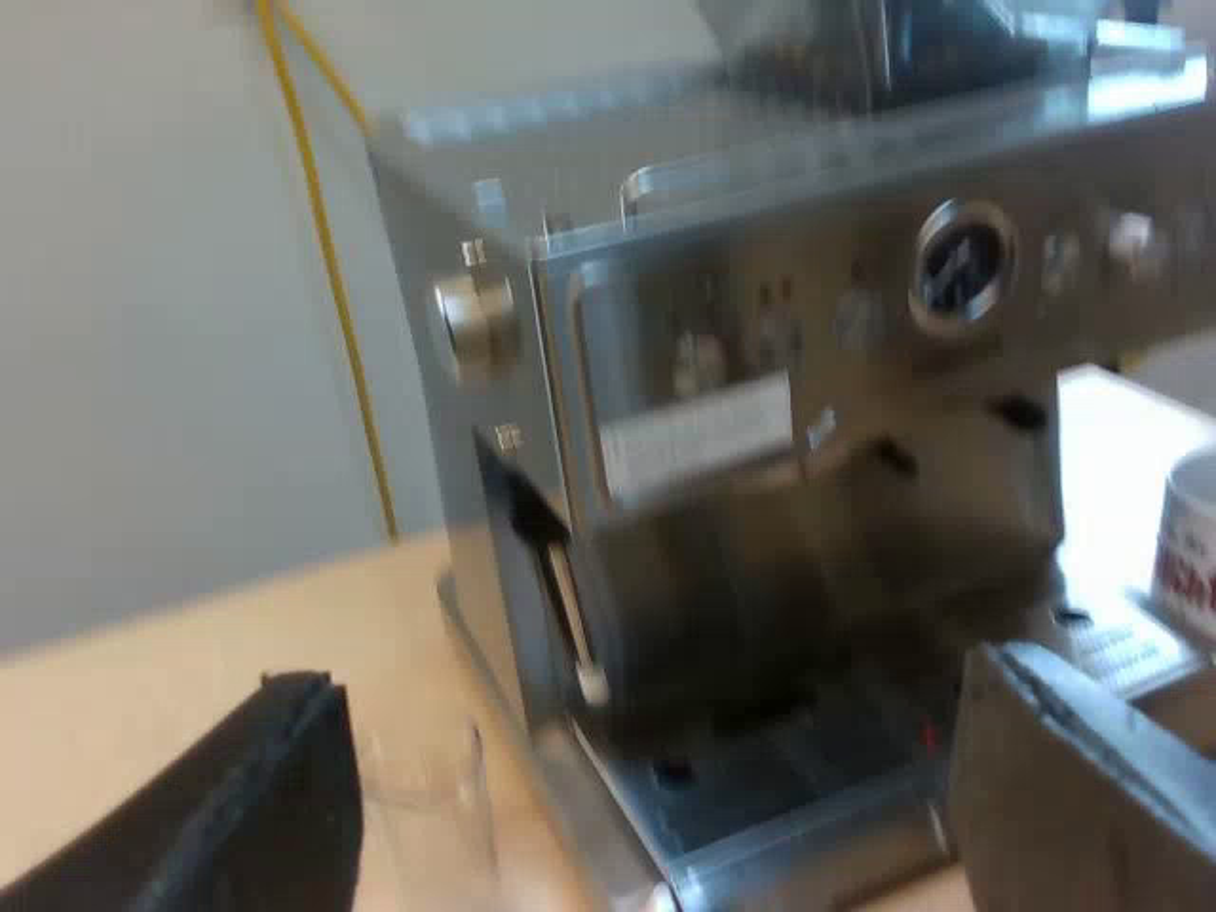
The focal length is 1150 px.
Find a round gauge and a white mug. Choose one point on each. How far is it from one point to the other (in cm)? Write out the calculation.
Round gauge: at (964, 246), depth ≈ 39.9 cm
White mug: at (1184, 574), depth ≈ 61.2 cm
Offset in the image plane ≈ 22.1 cm
Depth offset = 61.2 - 39.9 = 21.3 cm
Distance = √(offset in the image plane² + depth offset²) = √(22.1² + 21.3²) = 30.7 cm
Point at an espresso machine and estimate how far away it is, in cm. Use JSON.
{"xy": [753, 308], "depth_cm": 37.4}
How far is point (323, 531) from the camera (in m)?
1.20
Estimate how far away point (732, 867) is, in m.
0.47
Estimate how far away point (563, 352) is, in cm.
35.6
